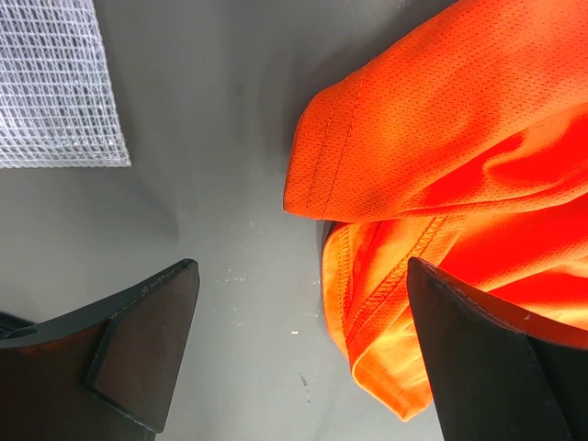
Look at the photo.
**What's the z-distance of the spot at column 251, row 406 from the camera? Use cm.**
Looks like 27.2 centimeters.

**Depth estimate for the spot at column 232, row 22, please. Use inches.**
Looks like 4.4 inches.

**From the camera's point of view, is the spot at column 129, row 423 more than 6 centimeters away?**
yes

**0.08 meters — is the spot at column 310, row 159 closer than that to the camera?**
no

